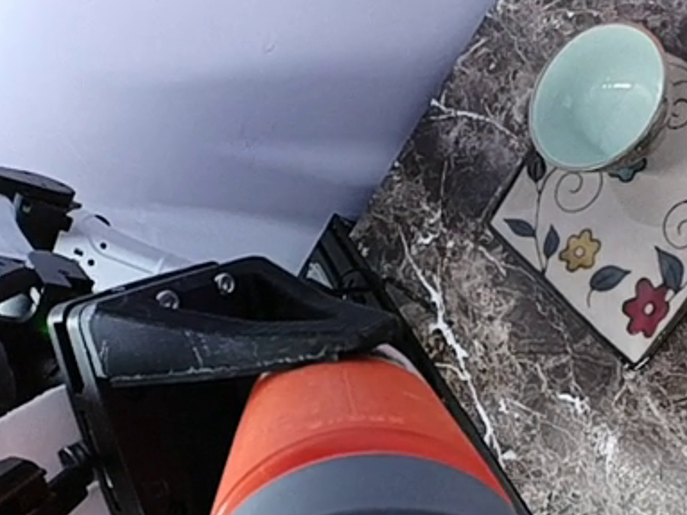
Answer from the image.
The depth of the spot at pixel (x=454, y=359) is 54.1 cm.
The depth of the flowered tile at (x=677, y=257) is 37.3 cm.
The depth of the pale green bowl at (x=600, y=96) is 42.5 cm.
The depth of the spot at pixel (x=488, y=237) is 54.9 cm.
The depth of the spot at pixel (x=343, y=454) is 7.9 cm.
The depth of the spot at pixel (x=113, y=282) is 50.1 cm.
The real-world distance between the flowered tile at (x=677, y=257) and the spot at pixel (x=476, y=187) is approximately 24.2 cm.
